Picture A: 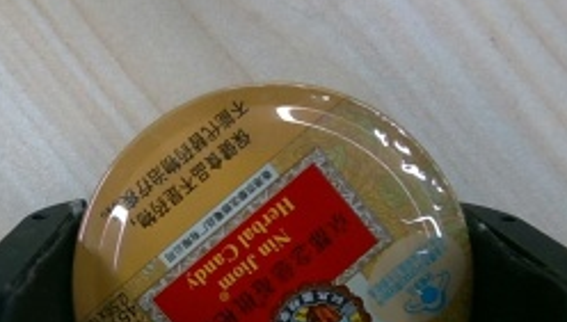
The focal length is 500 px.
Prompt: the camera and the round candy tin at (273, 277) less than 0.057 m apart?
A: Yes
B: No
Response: B

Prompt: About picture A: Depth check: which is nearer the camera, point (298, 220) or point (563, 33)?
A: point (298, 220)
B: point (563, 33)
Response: A

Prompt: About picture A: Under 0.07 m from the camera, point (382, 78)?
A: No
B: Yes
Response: A

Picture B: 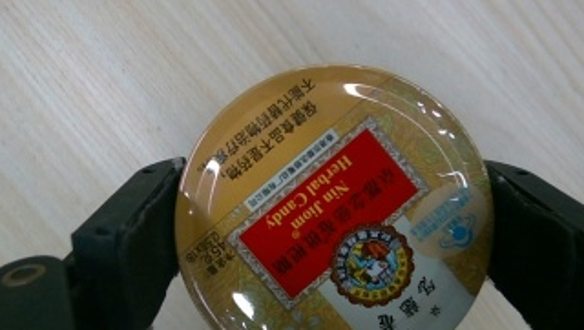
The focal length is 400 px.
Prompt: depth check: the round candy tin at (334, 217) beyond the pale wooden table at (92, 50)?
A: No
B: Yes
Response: A

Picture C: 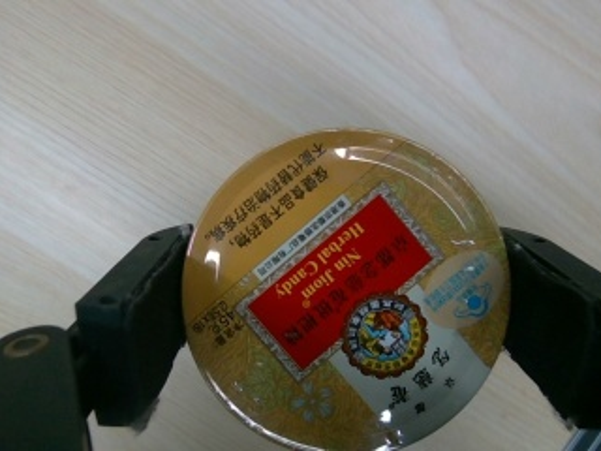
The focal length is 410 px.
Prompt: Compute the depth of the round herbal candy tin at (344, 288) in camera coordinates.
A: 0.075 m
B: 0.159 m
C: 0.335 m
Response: A

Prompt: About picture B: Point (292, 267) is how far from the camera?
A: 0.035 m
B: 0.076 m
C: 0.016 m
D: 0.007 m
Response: B

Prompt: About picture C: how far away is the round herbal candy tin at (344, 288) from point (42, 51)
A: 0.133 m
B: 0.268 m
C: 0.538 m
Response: A

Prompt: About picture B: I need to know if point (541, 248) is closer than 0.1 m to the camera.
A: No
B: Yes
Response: B

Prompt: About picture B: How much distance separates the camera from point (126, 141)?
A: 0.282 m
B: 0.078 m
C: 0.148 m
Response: C

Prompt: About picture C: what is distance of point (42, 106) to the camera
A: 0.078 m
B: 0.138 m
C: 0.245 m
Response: B

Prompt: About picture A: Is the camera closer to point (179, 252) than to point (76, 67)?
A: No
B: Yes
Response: B

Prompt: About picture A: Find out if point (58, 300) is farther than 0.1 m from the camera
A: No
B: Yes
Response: A

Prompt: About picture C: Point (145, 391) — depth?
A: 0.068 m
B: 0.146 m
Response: A

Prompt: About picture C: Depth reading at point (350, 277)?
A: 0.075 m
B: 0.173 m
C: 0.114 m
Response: A

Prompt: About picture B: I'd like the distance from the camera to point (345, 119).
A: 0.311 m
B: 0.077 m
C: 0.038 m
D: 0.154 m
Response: B

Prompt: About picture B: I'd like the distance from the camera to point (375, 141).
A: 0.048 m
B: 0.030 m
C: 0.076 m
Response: C

